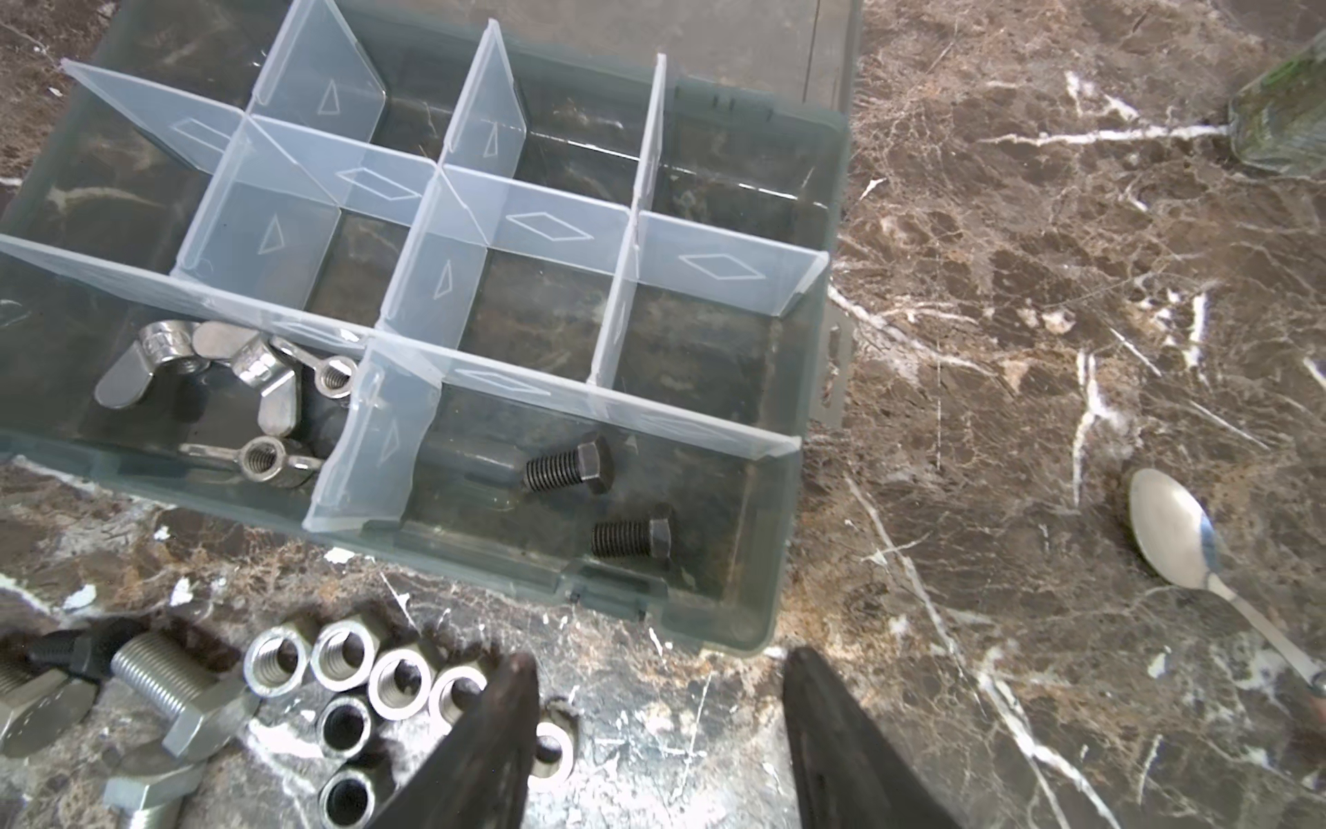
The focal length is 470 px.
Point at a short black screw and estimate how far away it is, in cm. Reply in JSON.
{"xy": [582, 464], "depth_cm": 18.3}
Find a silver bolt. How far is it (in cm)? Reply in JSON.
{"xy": [209, 706], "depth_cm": 16.4}
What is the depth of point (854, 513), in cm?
20.7
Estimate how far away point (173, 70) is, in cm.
20.3
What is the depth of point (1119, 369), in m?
0.226
